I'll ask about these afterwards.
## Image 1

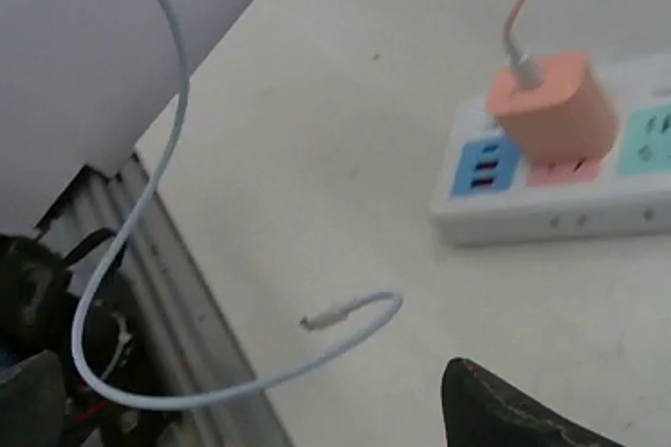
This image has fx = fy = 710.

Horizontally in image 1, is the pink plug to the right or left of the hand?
right
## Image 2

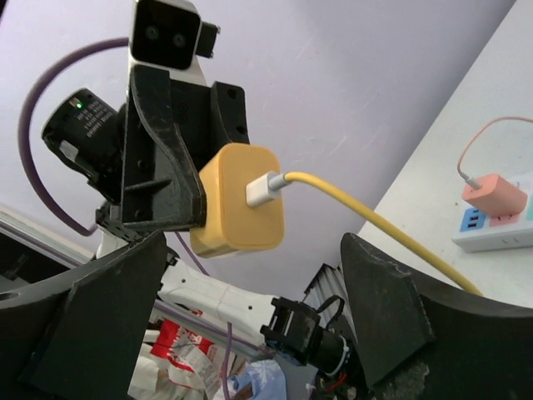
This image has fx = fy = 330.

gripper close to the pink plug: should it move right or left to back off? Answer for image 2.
left
